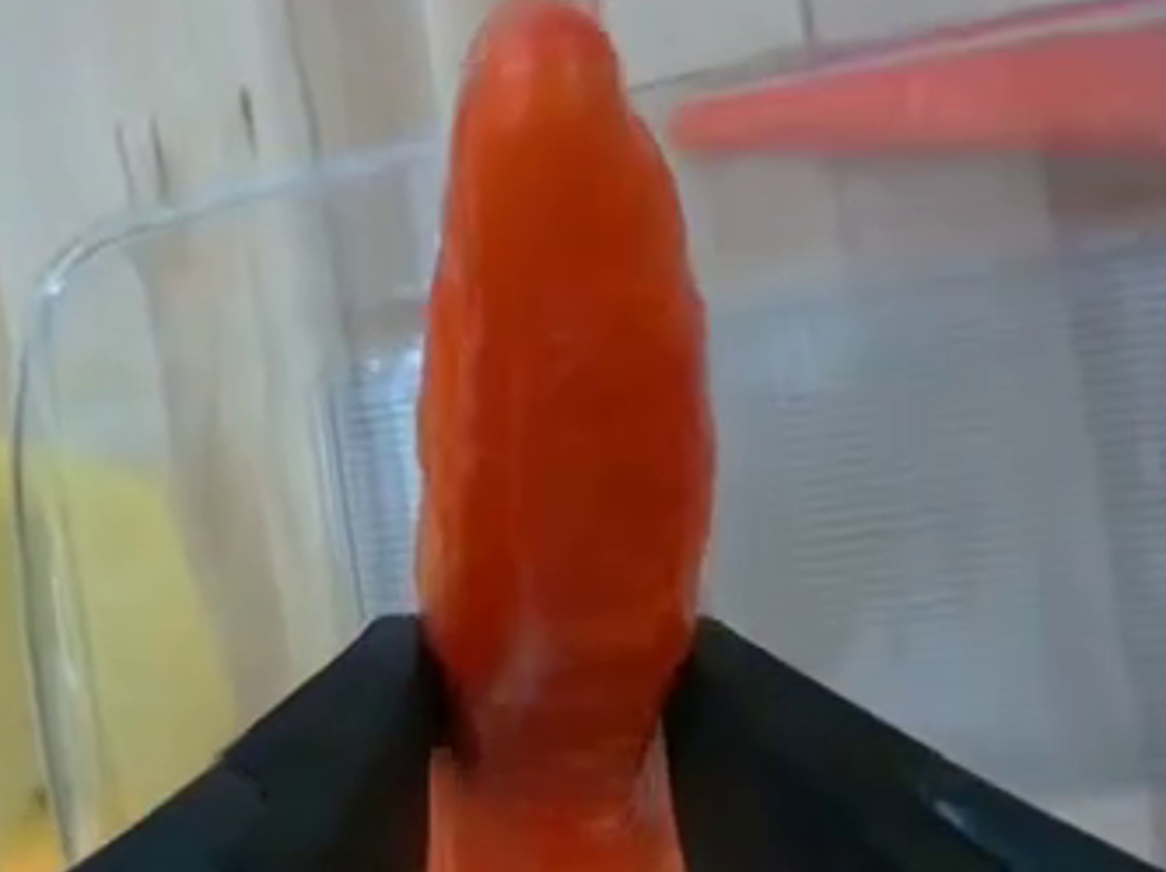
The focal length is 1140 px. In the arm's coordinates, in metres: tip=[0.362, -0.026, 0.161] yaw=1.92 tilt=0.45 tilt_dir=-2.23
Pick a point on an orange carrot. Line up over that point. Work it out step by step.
Orange carrot: at (561, 428)
Spot straight below the gripper: (547, 674)
Gap right in the image ≈ 0.005 m
Gap up in the image ≈ 0.023 m
Image right, in the arm's axes = (cos(yaw), sin(yaw)) = (cos(1.92), sin(1.92)) = (-0.342, 0.940)
Image up, in the arm's axes = (-sin(yaw), cos(yaw)) = (-0.940, -0.342)
Move = gap right × image right + gap up × image up = 0.005 × (-0.342, 0.940) + 0.023 × (-0.940, -0.342) = (-0.023, -0.003) m
Goal = tip + move = (0.362, -0.026) + (-0.023, -0.003) = (0.339, -0.029) m
Distance to move = √((-0.023)² + (-0.003)²) = 0.023 m
Already lined up (within 0.02 m)? 0.023 ≥ 0.02, so no
